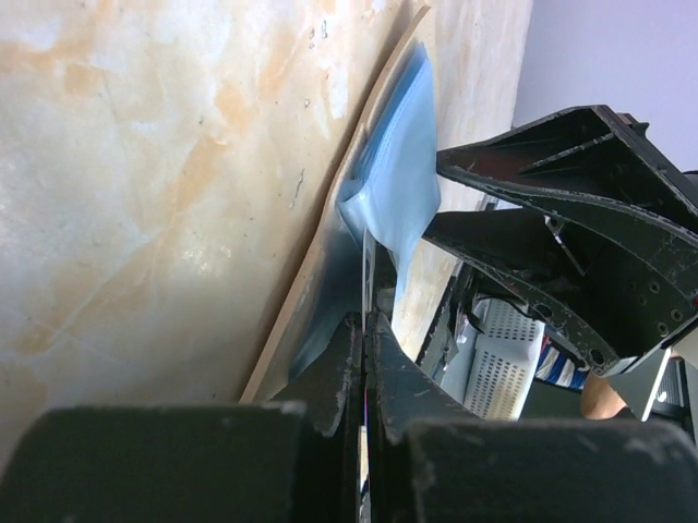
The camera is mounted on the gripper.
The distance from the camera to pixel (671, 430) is 3.2 cm.
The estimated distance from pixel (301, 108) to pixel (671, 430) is 10.5 cm.
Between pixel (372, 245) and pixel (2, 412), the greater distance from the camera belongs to pixel (372, 245).
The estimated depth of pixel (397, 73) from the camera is 15.8 cm.
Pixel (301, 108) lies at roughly 11.8 cm from the camera.
